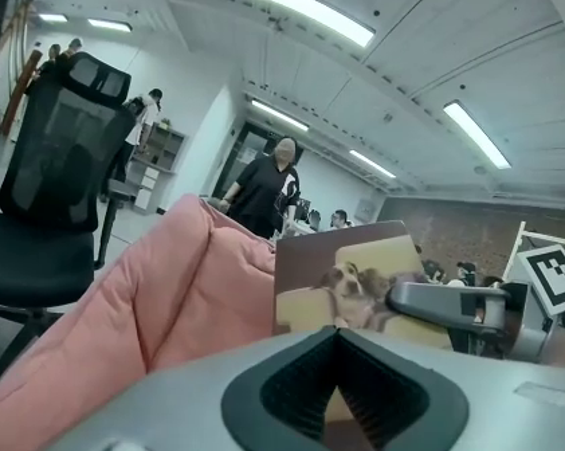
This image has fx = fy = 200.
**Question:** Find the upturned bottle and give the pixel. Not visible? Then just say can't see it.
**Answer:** can't see it

**Question:** Taking depth into account, what's the distance between the pink armrest at (177, 291) and the surface at (483, 208) (metres)? Reply in plain English. Not visible? Then just say can't see it.
**Answer:** The straight-line distance between the pink armrest at (177, 291) and the surface at (483, 208) is 4.8 m.

**Question:** Let me know whether the surface at (334, 85) is farther from the camera than 5 m.
**Answer:** No.

**Question:** How far is the book from me, looking through this camera (metres)? Reply in plain English. Not visible? Then just say can't see it.
**Answer:** The range from the camera to the book is 0.2 m.

**Question:** Roughly how much farther back than the surface at (357, 243) is the surface at (283, 71) (metres)? Reply in plain English.
**Answer:** The distance from the camera to the surface at (283, 71) exceeds that to the surface at (357, 243) by 2.9 m.

